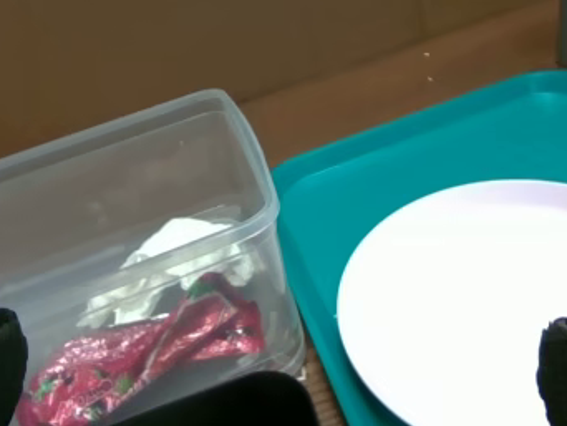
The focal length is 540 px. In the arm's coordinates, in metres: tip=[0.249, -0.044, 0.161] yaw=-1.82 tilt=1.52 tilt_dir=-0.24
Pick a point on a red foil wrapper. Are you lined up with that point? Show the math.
Red foil wrapper: pixel (105, 365)
Spot straight below the gripper: below the picture
Gap right in the picture ≈ -0.134 m
Gap up in the picture ≈ 0.132 m
Picture right, in the arm's axes = (cos(yaw), sin(yaw)) = (cos(-1.82), sin(-1.82)) = (-0.247, -0.969)
Picture up, in the arm's axes = (-sin(yaw), cos(yaw)) = (0.969, -0.247)
Move = gap right · picture right + gap up · picture up = -0.134 · (-0.247, -0.969) + 0.132 · (0.969, -0.247) = (0.161, 0.097) m
Target = tip + move = (0.249, -0.044) + (0.161, 0.097) = (0.410, 0.053) m
Length of the move = √(0.161² + 0.097²) = 0.188 m
Lined up (within 0.02 m)? 0.188 ≥ 0.02, so no
